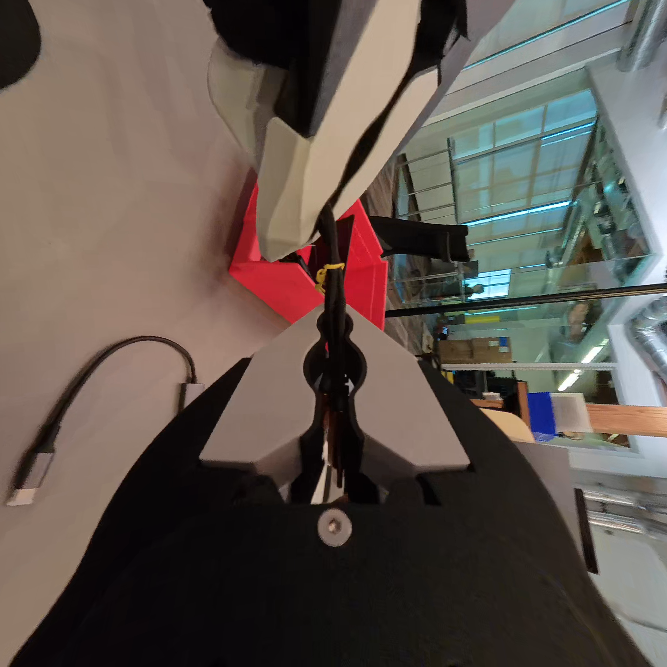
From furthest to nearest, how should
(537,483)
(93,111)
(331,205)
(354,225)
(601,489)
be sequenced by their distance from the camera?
(601,489)
(354,225)
(93,111)
(331,205)
(537,483)

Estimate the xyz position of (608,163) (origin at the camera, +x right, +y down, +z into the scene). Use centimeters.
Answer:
(347.7, -214.9, 356.0)

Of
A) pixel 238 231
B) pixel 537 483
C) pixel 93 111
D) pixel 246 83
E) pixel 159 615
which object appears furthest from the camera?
pixel 238 231

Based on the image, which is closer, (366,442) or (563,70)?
(366,442)

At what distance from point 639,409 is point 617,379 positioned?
4.728ft

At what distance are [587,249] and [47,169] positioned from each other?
6305 mm

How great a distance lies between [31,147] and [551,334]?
6091 mm

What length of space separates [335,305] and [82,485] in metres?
0.230

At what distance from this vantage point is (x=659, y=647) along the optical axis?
2.630 metres

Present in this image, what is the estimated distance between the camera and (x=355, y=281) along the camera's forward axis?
583 mm

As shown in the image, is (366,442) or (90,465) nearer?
(366,442)

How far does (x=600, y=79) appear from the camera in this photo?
3223 millimetres

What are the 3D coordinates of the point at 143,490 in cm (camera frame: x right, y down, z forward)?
(-3.9, 3.2, 5.8)

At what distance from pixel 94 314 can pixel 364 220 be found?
0.393 meters

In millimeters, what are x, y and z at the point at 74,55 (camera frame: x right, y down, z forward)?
(-191, -205, 208)

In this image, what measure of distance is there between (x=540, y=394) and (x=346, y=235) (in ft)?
4.752

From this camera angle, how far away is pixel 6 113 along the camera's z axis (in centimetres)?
17.6

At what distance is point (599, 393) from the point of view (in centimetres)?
359.2

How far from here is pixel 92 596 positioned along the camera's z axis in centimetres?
4.4

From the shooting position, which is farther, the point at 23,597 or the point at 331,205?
the point at 23,597

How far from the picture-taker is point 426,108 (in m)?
0.116

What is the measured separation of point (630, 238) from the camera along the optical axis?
336.0cm

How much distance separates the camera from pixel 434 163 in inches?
182.44
